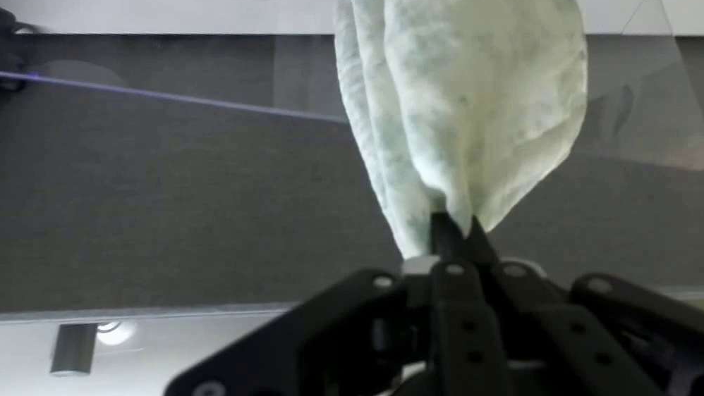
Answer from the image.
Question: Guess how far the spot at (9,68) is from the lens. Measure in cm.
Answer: Estimated at 73.3 centimetres.

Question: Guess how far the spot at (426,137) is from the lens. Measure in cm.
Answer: Estimated at 16.6 centimetres.

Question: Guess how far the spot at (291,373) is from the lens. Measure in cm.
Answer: Estimated at 9.2 centimetres.

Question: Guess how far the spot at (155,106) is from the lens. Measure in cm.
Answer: Estimated at 74.3 centimetres.

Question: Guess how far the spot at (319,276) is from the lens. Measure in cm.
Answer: Estimated at 63.0 centimetres.

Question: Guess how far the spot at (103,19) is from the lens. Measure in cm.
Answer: Estimated at 73.5 centimetres.

